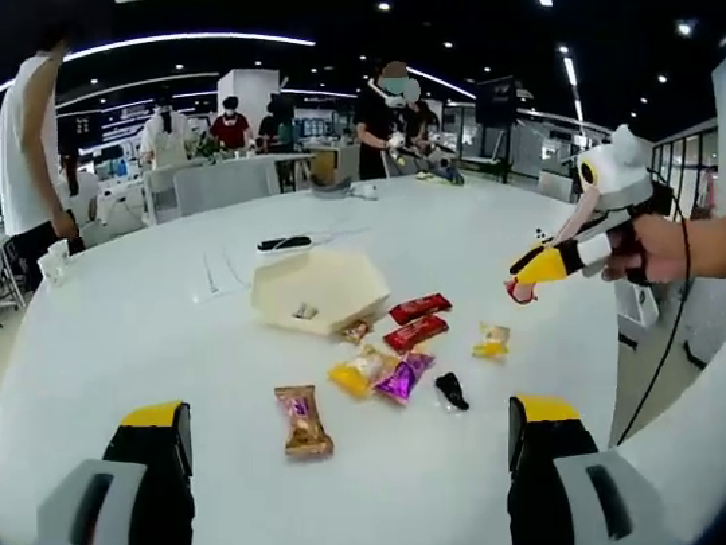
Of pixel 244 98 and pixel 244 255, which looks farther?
pixel 244 98

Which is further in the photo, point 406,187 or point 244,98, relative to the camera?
point 244,98

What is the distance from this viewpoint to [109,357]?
270 mm

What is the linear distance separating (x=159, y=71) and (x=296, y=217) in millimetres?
5383

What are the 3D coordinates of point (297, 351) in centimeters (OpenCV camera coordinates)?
(-8.0, 9.8, 33.6)

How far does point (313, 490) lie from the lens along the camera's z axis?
18.2 centimetres

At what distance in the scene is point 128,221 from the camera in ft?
5.83

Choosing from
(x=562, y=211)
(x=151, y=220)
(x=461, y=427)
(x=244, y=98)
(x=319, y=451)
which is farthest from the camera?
(x=244, y=98)

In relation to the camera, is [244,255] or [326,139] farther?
[326,139]

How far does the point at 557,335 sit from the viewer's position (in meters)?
0.36

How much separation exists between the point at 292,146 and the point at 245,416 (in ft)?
13.66

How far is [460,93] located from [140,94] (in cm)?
706.9

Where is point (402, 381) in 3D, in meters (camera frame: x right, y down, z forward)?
(0.042, 0.113, 0.280)

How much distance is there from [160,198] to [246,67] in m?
4.79

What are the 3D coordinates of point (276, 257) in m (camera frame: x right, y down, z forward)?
(-0.180, -0.031, 0.572)

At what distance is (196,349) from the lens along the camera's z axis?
1.049 ft

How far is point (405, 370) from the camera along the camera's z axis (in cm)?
29.2

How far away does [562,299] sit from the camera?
454mm

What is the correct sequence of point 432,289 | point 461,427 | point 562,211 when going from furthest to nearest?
point 562,211 > point 432,289 > point 461,427

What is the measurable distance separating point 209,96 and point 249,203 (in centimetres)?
607.5

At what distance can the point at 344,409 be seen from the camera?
26.3cm

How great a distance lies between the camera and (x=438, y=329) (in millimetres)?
374

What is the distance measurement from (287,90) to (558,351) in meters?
6.59
